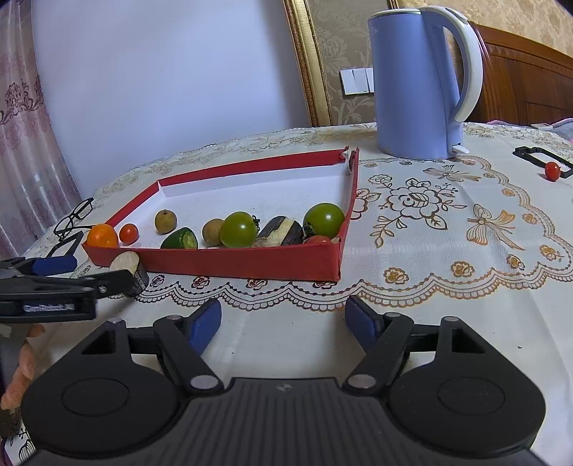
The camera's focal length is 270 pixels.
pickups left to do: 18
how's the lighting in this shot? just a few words bright and fairly even
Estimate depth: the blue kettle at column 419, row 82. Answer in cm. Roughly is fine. 29 cm.
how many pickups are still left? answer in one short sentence there are 18 pickups left to do.
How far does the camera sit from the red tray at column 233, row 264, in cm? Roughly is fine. 20 cm.
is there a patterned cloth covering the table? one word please yes
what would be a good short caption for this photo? tabletop scene from a gripper camera
